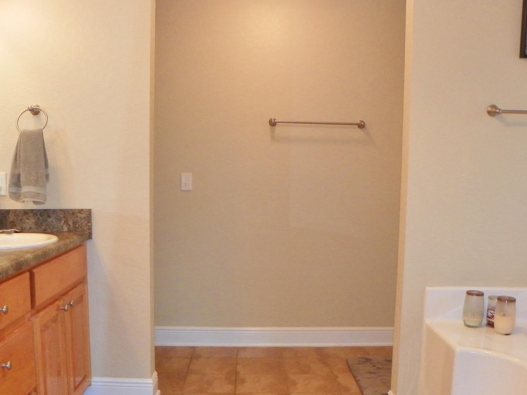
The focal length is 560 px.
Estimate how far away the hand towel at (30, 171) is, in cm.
274.2
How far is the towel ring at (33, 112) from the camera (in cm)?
276.2
